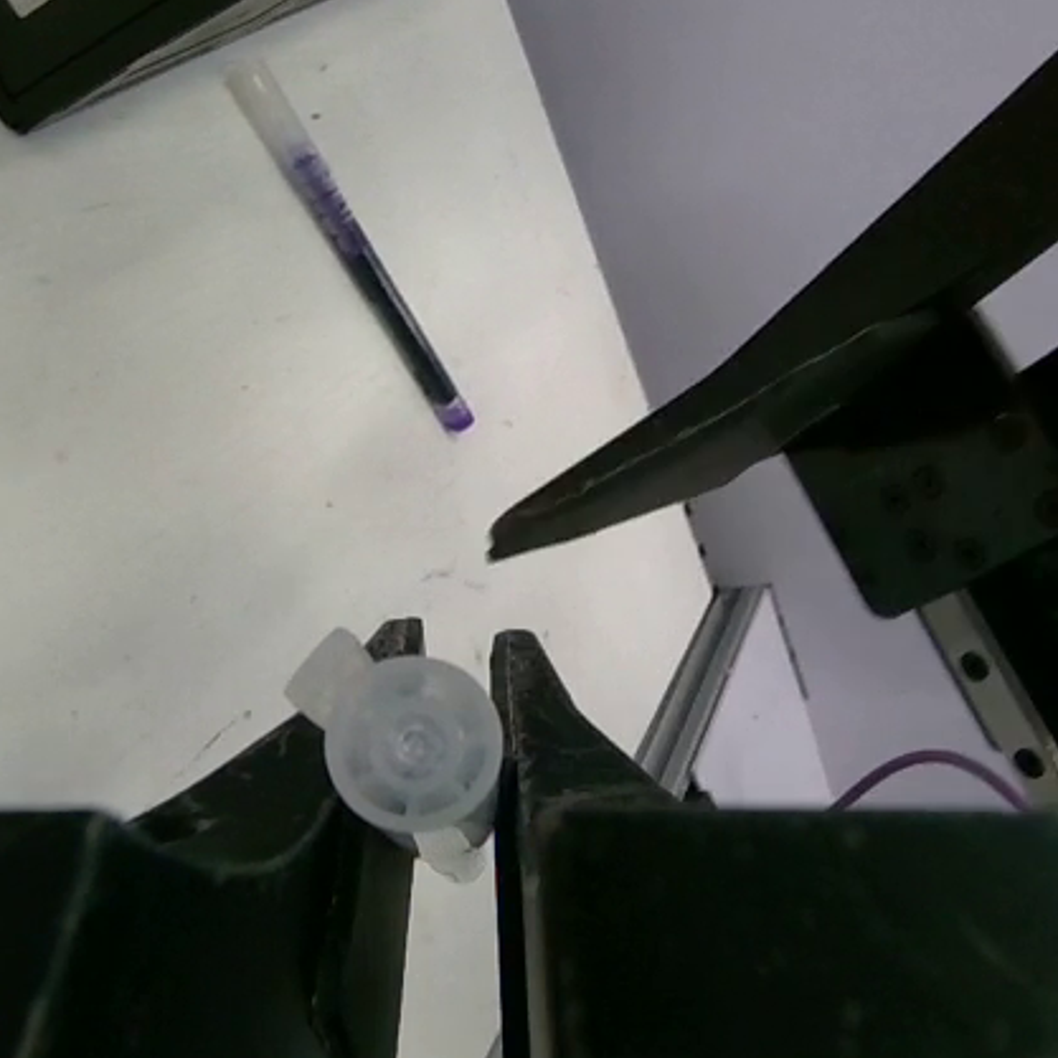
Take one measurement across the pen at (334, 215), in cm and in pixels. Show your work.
Real span ≈ 13.9 cm
Opposite edges: (242, 69), (468, 425)
Span in the image = √((468 − 242)² + (425 − 69)²) = 422 px
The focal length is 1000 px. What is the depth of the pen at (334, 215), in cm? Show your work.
Distance = focal length × real span / span in the image = 1000 × 13.9 / 422 = 32.9 cm
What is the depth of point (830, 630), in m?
0.663
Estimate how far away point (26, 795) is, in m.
0.211
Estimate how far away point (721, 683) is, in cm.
56.2
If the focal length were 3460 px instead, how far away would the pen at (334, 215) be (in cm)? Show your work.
Distance = focal length × real span / span in the image = 3460 × 13.9 / 422 = 114.0 cm
